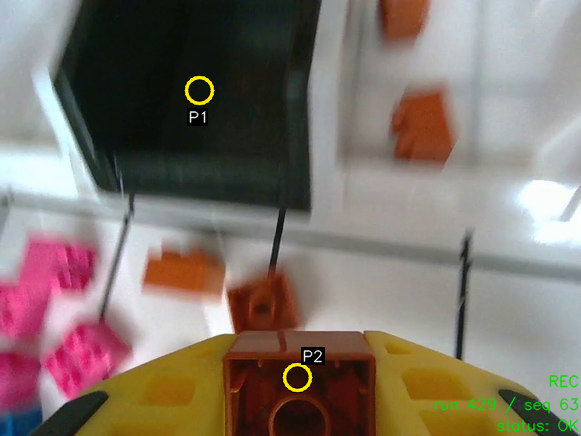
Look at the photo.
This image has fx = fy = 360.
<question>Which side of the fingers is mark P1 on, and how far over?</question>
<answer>0.062 meters to the left</answer>
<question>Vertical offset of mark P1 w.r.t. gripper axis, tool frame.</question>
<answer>0.044 meters up</answer>
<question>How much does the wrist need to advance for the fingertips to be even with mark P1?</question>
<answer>0.180 meters</answer>
